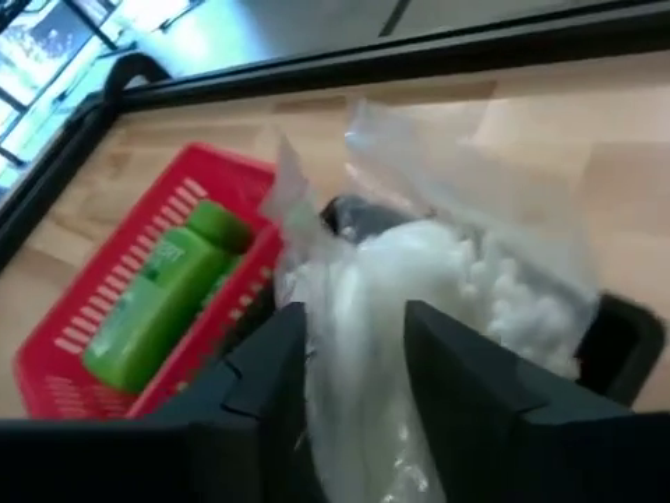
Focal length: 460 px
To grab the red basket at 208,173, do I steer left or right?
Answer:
left
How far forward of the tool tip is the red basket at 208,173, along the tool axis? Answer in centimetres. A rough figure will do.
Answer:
17
